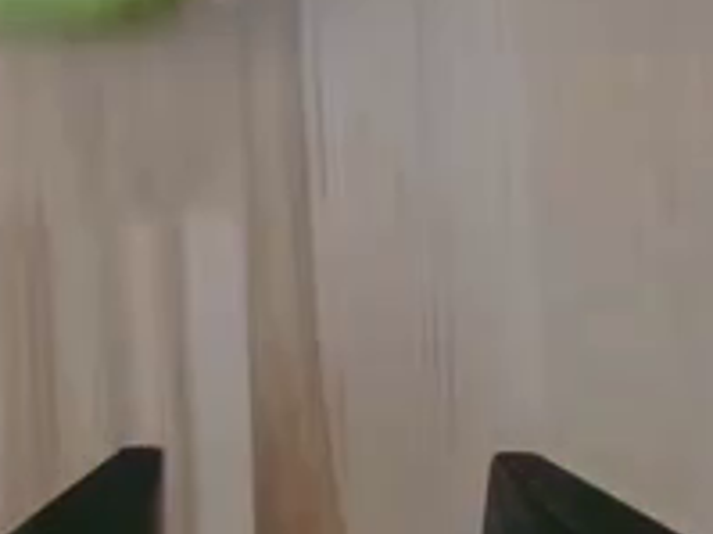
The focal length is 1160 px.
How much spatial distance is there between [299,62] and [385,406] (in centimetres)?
5.4

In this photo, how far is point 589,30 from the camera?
0.183 meters

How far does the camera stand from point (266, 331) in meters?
0.177

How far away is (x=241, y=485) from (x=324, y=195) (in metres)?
0.046

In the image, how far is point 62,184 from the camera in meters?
0.178

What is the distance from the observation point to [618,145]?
182mm

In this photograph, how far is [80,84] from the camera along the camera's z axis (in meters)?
0.179

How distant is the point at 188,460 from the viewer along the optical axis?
175 mm

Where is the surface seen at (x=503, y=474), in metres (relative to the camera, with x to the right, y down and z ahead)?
(0.013, 0.019, 0.105)

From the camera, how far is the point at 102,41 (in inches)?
7.07

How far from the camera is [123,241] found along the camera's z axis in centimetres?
17.7

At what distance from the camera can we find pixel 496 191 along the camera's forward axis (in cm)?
18.0

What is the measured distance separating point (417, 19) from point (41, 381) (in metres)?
0.080

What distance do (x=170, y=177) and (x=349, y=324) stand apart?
0.036 meters

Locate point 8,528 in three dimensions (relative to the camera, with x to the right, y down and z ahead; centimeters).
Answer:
(-5.4, 4.0, 17.3)

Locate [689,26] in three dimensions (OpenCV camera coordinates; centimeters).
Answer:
(5.0, -3.6, 18.4)

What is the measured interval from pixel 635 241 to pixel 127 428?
82 mm
